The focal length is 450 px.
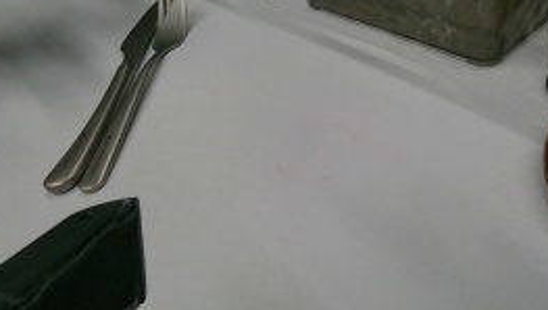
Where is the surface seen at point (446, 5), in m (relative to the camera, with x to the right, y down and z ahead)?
(0.088, -0.076, 0.227)

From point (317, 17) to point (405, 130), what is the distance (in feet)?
0.441

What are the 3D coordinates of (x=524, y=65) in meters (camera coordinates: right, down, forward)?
(0.128, -0.046, 0.223)

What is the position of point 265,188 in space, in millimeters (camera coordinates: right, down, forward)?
(-3, 15, 206)

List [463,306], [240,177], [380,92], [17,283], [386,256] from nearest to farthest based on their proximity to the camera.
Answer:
1. [17,283]
2. [463,306]
3. [386,256]
4. [240,177]
5. [380,92]

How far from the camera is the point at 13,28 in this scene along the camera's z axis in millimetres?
435

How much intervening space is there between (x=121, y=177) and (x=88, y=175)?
0.018 metres

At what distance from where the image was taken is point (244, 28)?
0.326m

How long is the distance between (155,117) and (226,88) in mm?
44

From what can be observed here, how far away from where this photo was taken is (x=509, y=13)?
21.4 centimetres

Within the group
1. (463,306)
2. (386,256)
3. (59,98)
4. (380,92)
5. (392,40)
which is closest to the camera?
(463,306)

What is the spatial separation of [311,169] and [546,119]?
108 millimetres

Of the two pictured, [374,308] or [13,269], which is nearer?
[13,269]

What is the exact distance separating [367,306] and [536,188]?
82 millimetres

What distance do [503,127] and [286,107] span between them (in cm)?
10.9

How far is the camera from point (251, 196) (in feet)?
0.669

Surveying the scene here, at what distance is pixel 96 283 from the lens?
7.1cm

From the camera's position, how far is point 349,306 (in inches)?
6.03

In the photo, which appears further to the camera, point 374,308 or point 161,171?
point 161,171

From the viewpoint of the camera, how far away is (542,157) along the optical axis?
17.8cm

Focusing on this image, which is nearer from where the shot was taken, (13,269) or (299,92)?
(13,269)

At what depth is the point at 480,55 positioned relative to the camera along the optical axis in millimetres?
227

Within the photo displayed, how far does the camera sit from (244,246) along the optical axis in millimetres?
185
